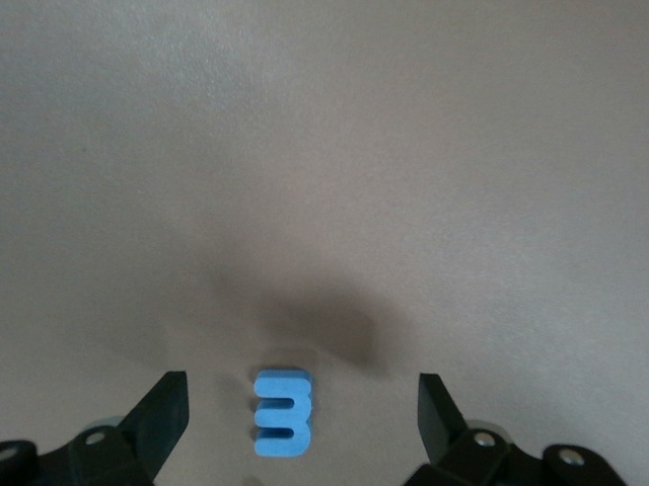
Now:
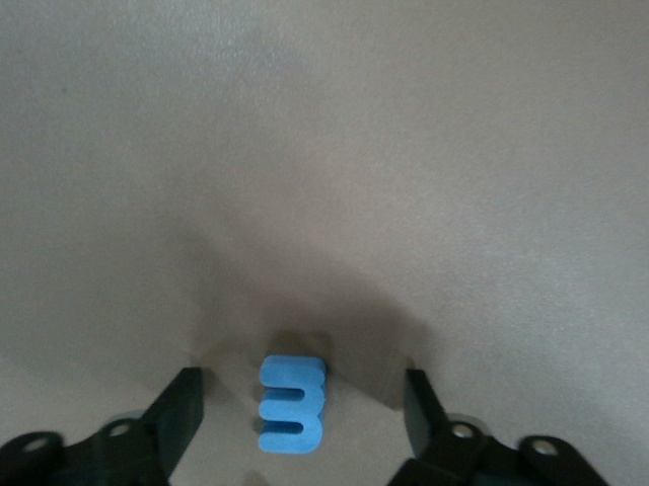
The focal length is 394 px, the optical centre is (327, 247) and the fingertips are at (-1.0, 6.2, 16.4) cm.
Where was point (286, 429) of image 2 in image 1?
[279, 435]
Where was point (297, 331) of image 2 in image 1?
[286, 347]
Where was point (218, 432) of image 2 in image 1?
[218, 441]
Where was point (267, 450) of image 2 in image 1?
[262, 454]
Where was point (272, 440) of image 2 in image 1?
[266, 446]
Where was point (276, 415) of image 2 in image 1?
[269, 422]
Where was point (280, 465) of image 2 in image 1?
[274, 468]
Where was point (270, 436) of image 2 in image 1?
[265, 442]
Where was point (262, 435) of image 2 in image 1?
[257, 442]
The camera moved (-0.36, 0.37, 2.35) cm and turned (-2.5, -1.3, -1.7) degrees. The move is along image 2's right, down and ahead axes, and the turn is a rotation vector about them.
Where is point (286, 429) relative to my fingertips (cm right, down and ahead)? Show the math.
Match in image 1: (279, 435)
Lens distortion: small
Without the rotation = (279, 435) rotated by (2.5, 1.3, 1.7) degrees = (284, 413)
Disparity in y = 413 - 429 = -16 px
Pixels from centre = 413 - 247 = 166 px
Depth = (focal length · move down - pixels from centre · move ahead) / disparity = (394 · 0.37 - 166 · 2.35) / (-16) = (145.78 - 390.1) / (-16) = -244.32 / (-16) = 15.3 cm
Right of the camera = (x - centre x) · depth / focal length = (286 - 327) · 15.3 / 394 = -1.6 cm
Down from the camera = (y - centre y) · depth / focal length = (429 - 247) · 15.3 / 394 = 7.1 cm
Offset = (right, down, depth) - fingertips = (-1.6, 7.1, 15.3) - (-1.0, 6.2, 16.4) = (-0.6, 0.9, -1.1) cm
Would the fingertips close on that exact spot? yes
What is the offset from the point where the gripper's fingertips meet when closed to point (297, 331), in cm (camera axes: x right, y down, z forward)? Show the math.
Match in image 1: (286, 347)
Lens distortion: small
Without the rotation = (286, 347) rotated by (2.5, 1.3, 1.7) degrees = (293, 328)
Disparity in x = 293 - 297 = -4 px, too small to triangulate
Depth by eye ≈ 14.7 cm
Right of the camera = (x - centre x) · depth / focal length = (297 - 327) · 14.7 / 394 = -1.1 cm
Down from the camera = (y - centre y) · depth / focal length = (331 - 247) · 14.7 / 394 = 3.1 cm
Offset = (right, down, depth) - fingertips = (-1.1, 3.1, 14.7) - (-1.0, 6.2, 16.4) = (-0.1, -3.1, -1.7) cm
Would the fingertips close on that exact spot? no
